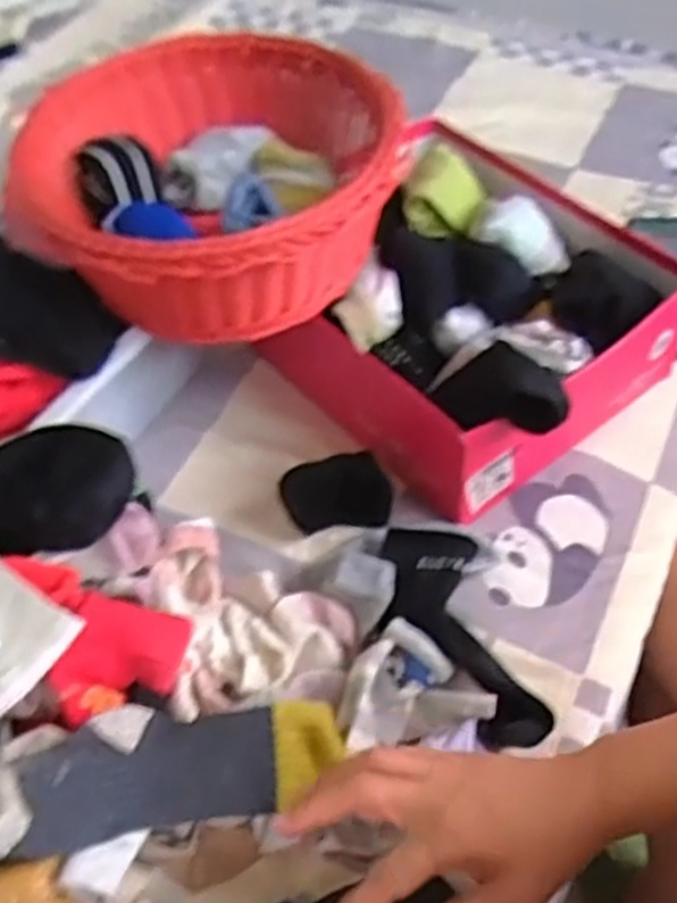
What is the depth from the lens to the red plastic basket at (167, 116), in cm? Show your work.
Edges: (3, 182), (398, 182)
Actual span parallel to the image plane ≈ 29.8 cm
Span in pixels = 398 − 3 = 395 px
Focal length ≈ 860 px
Distance = focal length × actual span / span in pixels = 860 × 29.8 / 395 = 64.9 cm
